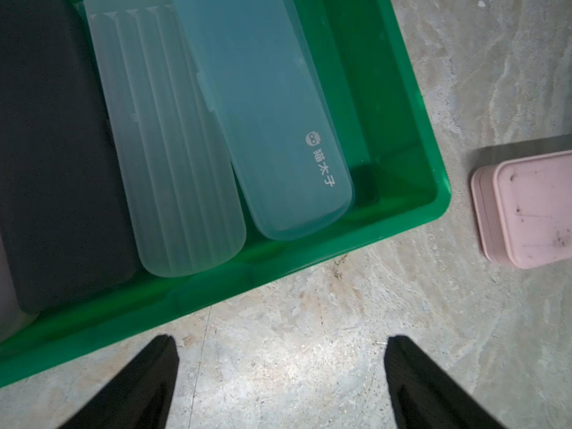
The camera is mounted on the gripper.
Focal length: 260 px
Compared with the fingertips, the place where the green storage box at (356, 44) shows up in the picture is higher.
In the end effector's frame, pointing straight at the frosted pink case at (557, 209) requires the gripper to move down.
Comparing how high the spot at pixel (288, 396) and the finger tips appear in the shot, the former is lower.
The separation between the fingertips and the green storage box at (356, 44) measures 8.6 inches.
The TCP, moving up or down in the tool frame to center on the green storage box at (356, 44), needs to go 3.9 inches up.
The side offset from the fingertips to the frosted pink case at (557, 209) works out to 9.7 inches right.
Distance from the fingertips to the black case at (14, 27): 9.6 inches.
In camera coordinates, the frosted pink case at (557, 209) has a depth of 9.1 inches.
